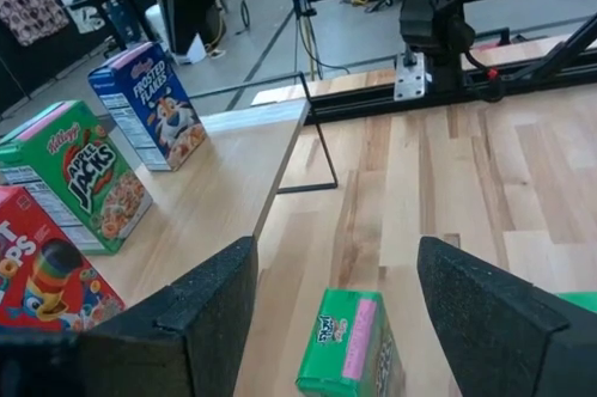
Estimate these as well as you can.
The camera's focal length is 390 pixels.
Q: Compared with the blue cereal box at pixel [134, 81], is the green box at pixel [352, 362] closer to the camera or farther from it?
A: closer
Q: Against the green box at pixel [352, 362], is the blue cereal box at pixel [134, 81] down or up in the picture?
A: up
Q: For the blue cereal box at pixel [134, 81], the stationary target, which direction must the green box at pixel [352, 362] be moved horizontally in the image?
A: left
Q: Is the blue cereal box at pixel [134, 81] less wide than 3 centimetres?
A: no
